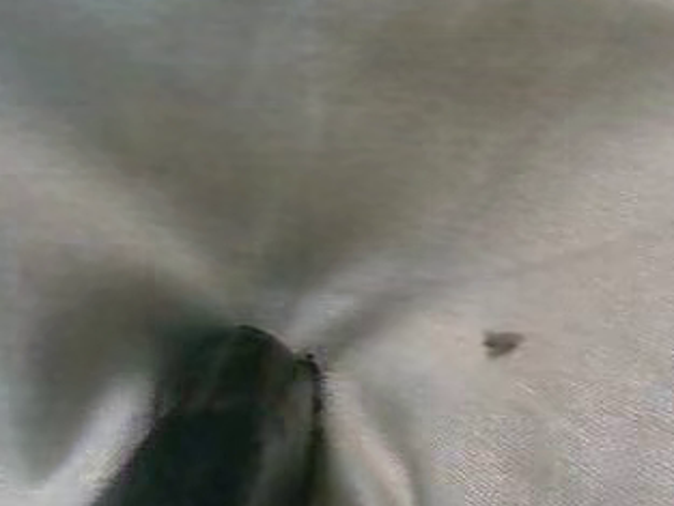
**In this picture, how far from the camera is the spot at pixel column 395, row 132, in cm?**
Approx. 8 centimeters.

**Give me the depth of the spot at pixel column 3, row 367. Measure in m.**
Approx. 0.08 meters.

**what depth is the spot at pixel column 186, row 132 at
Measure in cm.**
Approx. 8 centimeters.

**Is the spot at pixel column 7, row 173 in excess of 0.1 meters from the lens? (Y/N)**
N.

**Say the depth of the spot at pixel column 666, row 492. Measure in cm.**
Approx. 6 centimeters.

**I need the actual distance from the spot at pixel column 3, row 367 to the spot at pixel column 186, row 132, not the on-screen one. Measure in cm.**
Approx. 3 centimeters.

